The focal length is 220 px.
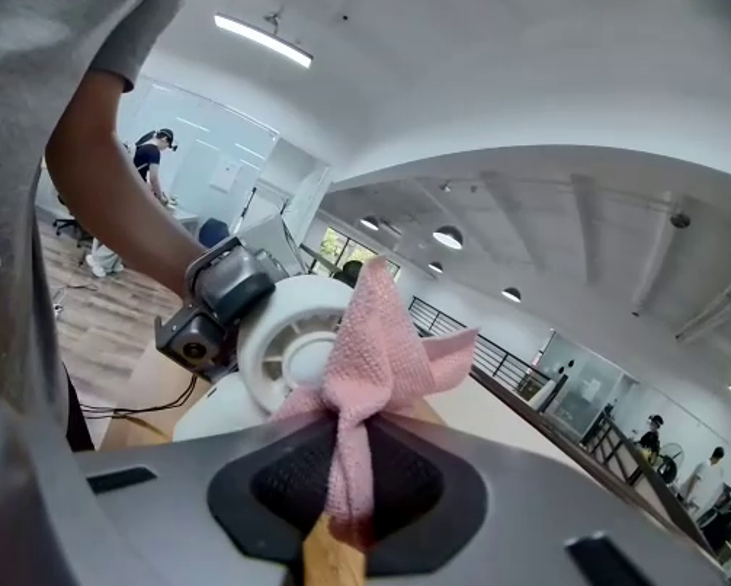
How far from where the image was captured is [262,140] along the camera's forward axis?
103.91 inches

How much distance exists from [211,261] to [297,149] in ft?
12.310

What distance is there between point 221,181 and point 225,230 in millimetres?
736

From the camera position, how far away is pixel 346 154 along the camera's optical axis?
3.173 m

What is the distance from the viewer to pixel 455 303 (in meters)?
5.977

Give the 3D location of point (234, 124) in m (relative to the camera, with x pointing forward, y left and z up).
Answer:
(2.368, 1.789, 2.375)

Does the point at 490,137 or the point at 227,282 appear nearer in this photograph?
the point at 227,282

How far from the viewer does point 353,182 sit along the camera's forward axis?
2.980 meters

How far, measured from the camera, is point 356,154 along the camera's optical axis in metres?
3.045

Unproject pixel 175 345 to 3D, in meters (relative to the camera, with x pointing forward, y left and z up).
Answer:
(0.128, 0.140, -0.037)

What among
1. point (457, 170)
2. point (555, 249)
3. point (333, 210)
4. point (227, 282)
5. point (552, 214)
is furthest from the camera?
point (333, 210)

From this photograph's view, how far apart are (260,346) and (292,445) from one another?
50 mm

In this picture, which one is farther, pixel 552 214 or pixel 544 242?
pixel 544 242

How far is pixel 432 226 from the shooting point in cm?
553.0

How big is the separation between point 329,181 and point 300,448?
3812 millimetres

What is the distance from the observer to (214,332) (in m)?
0.148

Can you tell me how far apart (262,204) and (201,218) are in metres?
1.548

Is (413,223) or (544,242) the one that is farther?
(413,223)

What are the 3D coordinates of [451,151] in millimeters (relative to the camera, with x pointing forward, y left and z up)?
(1407, -625, 1030)

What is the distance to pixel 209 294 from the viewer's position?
0.102 m

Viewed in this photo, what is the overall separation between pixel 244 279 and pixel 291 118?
12.027 feet

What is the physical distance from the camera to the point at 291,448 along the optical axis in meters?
0.061

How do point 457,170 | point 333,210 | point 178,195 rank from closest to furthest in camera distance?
1. point 457,170
2. point 178,195
3. point 333,210
